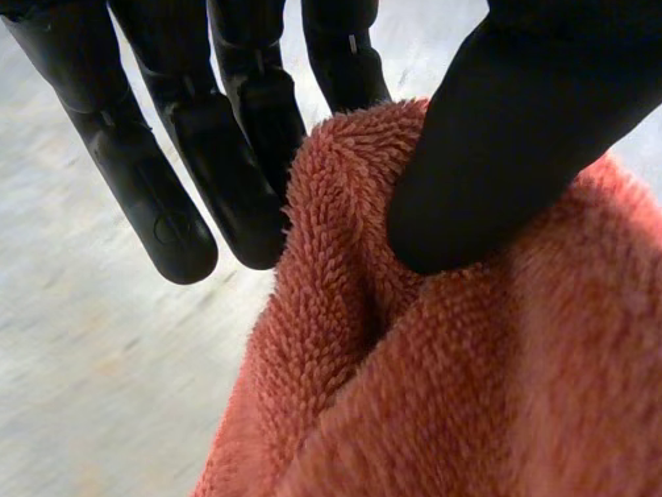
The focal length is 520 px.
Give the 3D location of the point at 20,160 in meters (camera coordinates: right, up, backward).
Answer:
(-0.444, 0.126, -0.734)

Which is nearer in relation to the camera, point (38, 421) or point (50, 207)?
point (38, 421)

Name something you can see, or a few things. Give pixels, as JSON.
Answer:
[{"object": "orange terry towel", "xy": [492, 415]}]

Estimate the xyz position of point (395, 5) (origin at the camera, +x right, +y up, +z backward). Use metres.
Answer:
(0.121, 0.455, -0.994)

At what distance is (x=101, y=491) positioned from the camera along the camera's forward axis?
500mm

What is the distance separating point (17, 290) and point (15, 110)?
32.8 centimetres

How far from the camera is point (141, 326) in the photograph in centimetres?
60.3

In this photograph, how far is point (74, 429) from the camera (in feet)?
1.745

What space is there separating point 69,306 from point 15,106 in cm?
38.0

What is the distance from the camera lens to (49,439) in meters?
0.524

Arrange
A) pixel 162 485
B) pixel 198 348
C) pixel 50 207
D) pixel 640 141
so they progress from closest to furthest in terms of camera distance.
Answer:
pixel 162 485 < pixel 198 348 < pixel 50 207 < pixel 640 141

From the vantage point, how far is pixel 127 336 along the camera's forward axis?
0.595 meters

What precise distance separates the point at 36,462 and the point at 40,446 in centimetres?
1.6

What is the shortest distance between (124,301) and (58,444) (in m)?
0.175

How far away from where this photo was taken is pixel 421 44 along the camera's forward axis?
93.5 centimetres

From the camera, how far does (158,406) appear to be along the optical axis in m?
0.551

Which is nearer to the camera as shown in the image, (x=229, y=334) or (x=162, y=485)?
(x=162, y=485)

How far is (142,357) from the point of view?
58.1 cm
